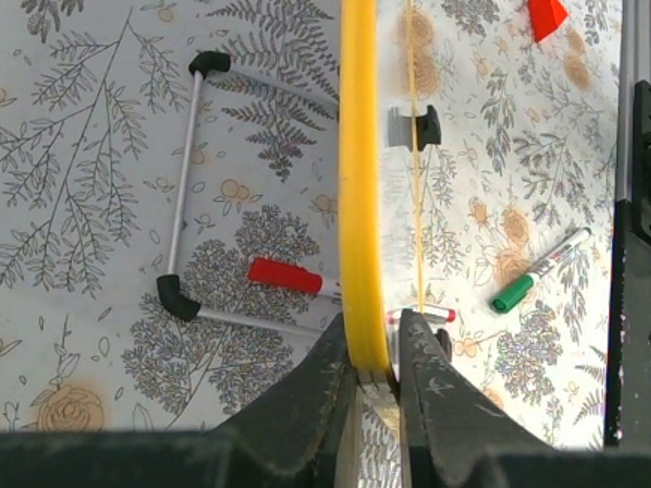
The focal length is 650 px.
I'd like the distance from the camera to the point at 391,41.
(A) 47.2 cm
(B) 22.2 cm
A
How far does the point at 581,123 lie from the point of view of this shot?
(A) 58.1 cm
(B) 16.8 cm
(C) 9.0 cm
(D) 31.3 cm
A
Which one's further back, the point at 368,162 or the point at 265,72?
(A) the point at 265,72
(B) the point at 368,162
A
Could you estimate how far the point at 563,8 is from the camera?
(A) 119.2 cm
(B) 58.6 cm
B
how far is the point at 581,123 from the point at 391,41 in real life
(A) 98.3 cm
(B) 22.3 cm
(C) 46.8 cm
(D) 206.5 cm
B
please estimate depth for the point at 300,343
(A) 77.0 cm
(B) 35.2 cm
B
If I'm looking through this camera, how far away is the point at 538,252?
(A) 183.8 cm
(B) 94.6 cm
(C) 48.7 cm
C
